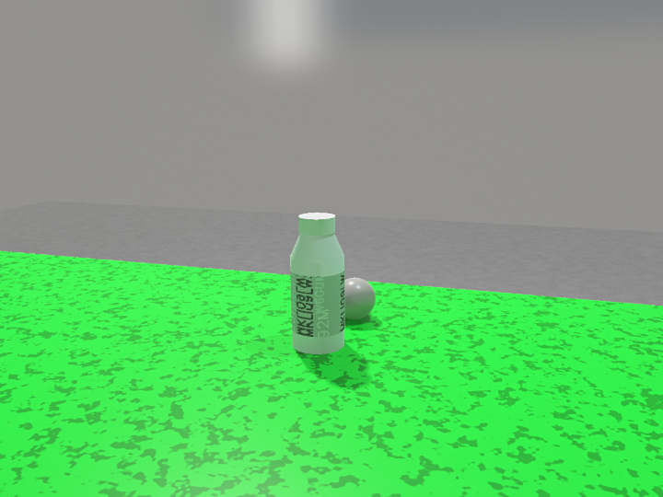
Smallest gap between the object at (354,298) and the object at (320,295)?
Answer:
28 mm
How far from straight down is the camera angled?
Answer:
77 degrees
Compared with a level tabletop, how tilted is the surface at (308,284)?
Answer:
90 degrees
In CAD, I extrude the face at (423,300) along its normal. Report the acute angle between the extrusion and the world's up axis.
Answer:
0 degrees
